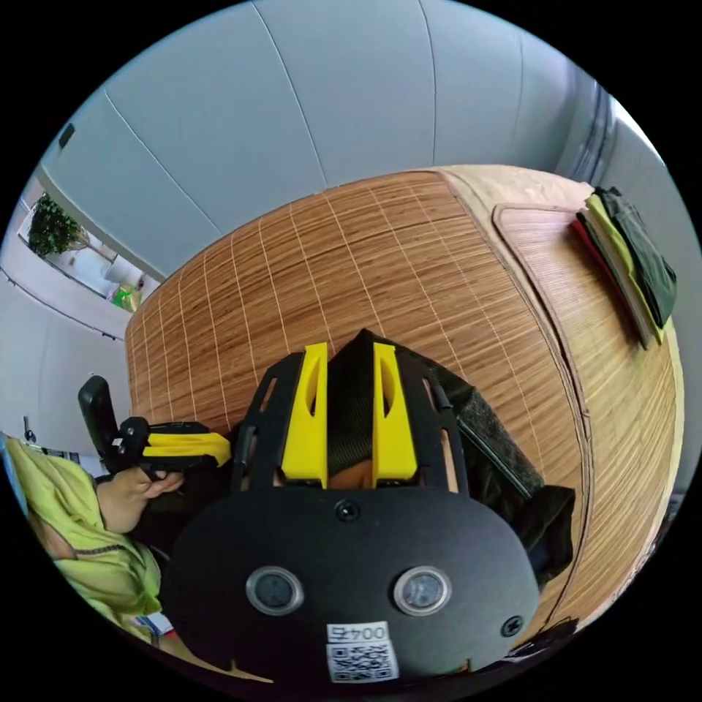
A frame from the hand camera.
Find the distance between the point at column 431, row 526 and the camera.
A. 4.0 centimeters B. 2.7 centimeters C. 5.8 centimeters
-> A
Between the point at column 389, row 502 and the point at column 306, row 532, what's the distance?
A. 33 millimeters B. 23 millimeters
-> B
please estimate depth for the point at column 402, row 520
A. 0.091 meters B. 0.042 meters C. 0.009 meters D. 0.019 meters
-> B
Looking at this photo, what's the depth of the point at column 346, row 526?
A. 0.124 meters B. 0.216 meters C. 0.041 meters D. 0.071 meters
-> C
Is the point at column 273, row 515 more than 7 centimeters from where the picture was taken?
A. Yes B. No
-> B
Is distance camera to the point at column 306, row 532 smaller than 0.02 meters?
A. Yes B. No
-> B
